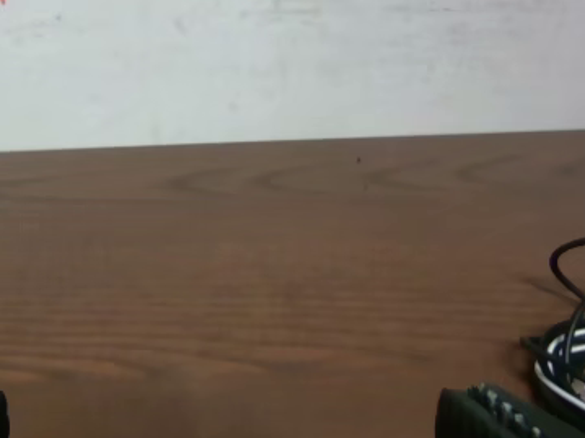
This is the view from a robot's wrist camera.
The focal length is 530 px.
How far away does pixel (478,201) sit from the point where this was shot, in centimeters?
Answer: 50.7cm
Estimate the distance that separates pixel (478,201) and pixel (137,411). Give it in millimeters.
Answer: 358mm
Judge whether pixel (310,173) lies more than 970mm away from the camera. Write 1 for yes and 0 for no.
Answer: 0
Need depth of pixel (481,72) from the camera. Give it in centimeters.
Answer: 61.1cm
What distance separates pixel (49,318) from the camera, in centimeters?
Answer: 34.4cm
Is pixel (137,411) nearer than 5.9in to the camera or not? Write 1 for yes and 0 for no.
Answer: 0
